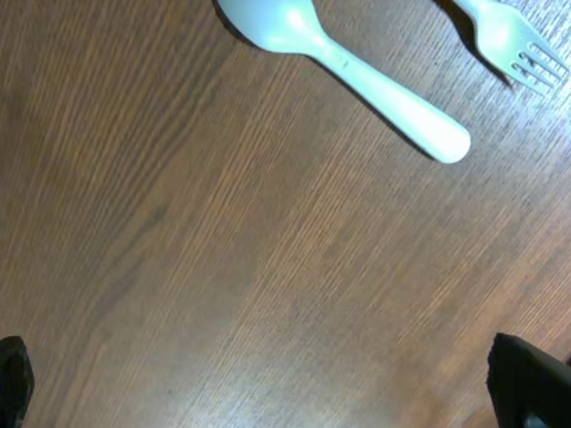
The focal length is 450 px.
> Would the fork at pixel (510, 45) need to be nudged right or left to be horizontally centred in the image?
left
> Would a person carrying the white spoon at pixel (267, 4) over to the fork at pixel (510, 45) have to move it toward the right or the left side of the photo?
right
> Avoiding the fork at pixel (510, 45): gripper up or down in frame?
down
